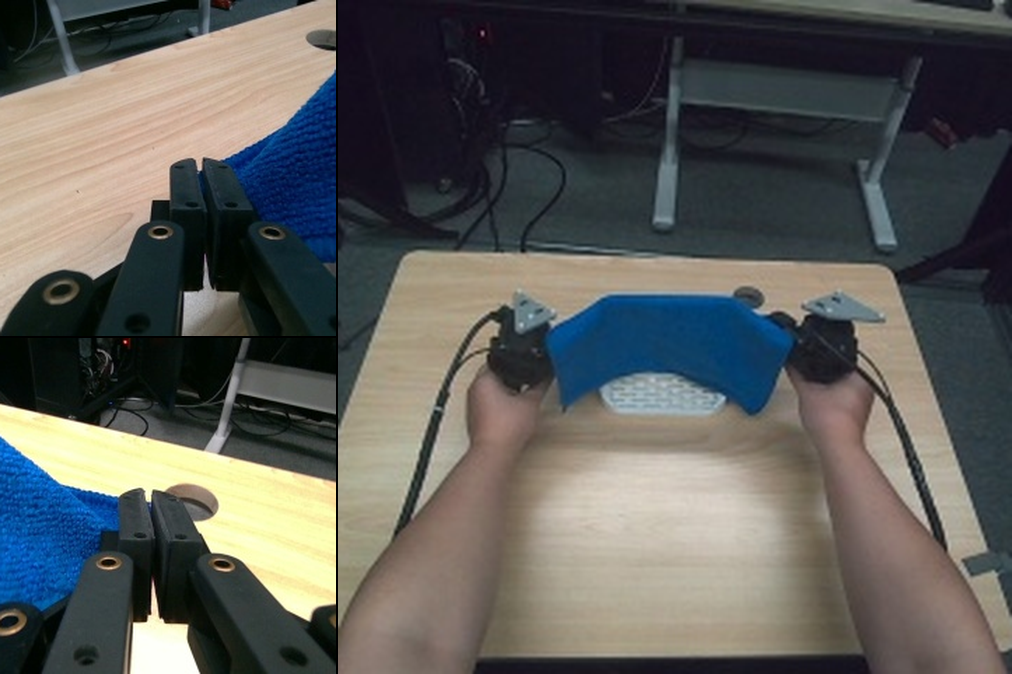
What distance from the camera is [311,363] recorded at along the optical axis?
1618mm

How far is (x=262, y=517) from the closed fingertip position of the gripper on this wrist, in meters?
0.181

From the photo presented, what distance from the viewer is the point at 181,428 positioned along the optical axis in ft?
5.432

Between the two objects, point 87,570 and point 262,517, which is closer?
point 87,570

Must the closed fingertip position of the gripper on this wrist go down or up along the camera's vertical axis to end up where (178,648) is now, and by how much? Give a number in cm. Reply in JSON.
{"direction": "down", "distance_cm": 7.7}

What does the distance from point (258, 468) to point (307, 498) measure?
54 mm

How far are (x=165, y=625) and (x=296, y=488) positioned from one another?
191 millimetres

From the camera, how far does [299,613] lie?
0.209 metres

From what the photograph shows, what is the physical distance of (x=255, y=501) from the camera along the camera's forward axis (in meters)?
0.287

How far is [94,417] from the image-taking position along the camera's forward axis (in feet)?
5.299

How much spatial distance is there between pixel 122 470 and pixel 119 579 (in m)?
0.244

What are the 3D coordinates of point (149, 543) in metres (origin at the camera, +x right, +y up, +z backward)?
(-0.005, -0.010, -0.080)

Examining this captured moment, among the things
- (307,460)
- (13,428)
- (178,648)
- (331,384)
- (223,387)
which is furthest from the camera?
(223,387)

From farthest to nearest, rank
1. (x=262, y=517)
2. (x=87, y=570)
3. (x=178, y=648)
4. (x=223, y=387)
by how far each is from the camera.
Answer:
1. (x=223, y=387)
2. (x=262, y=517)
3. (x=178, y=648)
4. (x=87, y=570)

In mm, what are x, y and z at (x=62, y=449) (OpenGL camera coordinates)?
(-115, 62, -316)

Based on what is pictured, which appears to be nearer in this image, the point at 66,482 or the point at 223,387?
the point at 66,482

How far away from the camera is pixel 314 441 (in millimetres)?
1685

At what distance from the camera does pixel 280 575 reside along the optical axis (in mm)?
230

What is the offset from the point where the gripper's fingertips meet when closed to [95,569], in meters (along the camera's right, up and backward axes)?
(-0.008, -0.008, 0.045)

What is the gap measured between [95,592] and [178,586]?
0.091 feet

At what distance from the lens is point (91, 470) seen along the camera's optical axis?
0.296m

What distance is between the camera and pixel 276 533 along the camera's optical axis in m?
0.259

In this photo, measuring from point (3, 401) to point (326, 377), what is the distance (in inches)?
53.99

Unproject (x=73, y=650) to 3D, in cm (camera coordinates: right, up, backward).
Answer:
(-1.5, -2.3, -4.6)

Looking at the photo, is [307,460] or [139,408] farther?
[139,408]

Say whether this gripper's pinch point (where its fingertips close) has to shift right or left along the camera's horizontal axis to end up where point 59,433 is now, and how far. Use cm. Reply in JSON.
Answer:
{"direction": "left", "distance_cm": 11.8}

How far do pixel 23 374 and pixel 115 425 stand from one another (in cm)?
52.3
